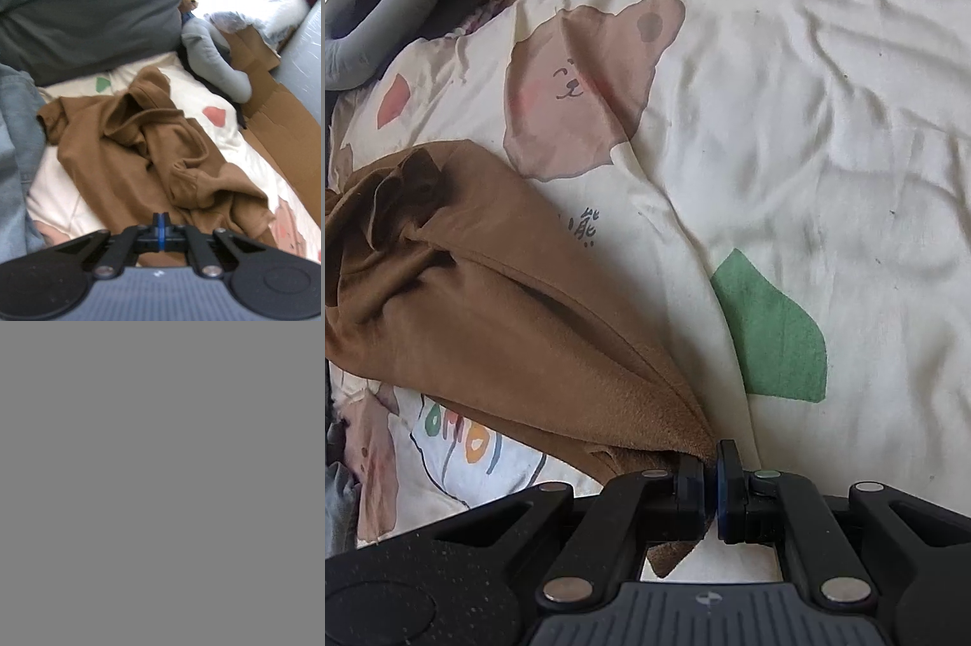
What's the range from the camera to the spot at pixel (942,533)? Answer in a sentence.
It's 64 millimetres away.
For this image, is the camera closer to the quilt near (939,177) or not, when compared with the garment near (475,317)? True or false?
True.
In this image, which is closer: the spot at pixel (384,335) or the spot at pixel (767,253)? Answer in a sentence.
The spot at pixel (767,253) is the nearer one.
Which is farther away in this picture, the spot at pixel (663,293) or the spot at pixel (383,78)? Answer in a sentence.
I think the spot at pixel (383,78).
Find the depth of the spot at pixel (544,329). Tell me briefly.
Looks like 195 millimetres.
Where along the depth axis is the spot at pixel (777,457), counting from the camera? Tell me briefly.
About 177 millimetres.
